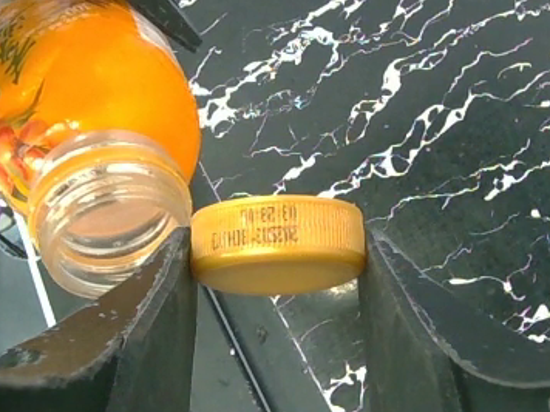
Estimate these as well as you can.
how far away is the surface at (504, 317) from the camera in this shot
Measure in mm.
Answer:
414
So which is further, the surface at (181, 121) or the orange cap at (277, 244)?
Answer:
surface at (181, 121)
Is the surface at (57, 286) less than 1000 millimeters from the camera? Yes or no?
Answer:
Yes
From the camera's point of view, how much farther is the surface at (374, 156) than the surface at (221, 256)? Measure in mm.
Answer:
355
Estimate the distance from the camera to the surface at (8, 196). Measure in mm.
Answer:
168
How much distance separates the camera from the surface at (328, 247)? Measure in mm.
Answer:
124
Judging from the image, how far is the orange cap at (277, 244) from the surface at (328, 247)? Measure in mm.
Answer:
11
